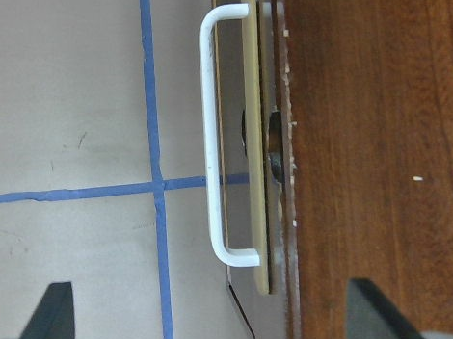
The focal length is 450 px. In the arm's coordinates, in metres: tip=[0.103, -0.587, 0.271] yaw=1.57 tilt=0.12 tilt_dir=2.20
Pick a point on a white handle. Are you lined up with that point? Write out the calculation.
White handle: at (208, 138)
Going straight down, the gripper lands at: (159, 176)
Gap right in the picture: about 0.026 m
Gap up in the picture: about 0.046 m
Picture right, in the arm's axes = (cos(yaw), sin(yaw)) = (cos(1.57), sin(1.57)) = (0.001, 1.000)
Picture up, in the arm's axes = (-sin(yaw), cos(yaw)) = (-1.000, 0.001)
Move = gap right * picture right + gap up * picture up = 0.026 * (0.001, 1.000) + 0.046 * (-1.000, 0.001) = (-0.046, 0.026) m
Goal = tip + move = (0.103, -0.587) + (-0.046, 0.026) = (0.057, -0.561) m
Distance to move = sqrt((-0.046)^2 + 0.026^2) = 0.053 m
Lined up (within 0.02 m)? 0.053 >= 0.02, so no
